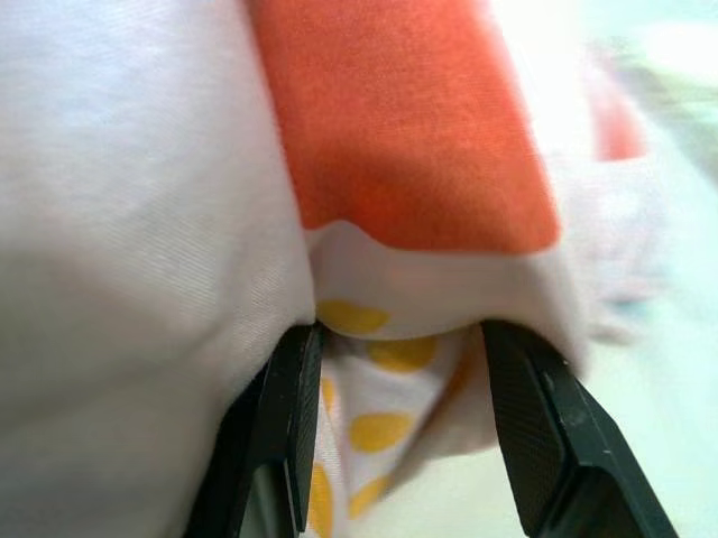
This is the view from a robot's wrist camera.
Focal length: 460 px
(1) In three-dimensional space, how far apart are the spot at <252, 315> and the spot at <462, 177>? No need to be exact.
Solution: 4 centimetres.
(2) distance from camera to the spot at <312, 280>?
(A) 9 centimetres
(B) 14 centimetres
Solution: (A)
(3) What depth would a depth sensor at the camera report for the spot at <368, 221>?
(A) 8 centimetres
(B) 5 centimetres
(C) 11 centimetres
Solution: (A)
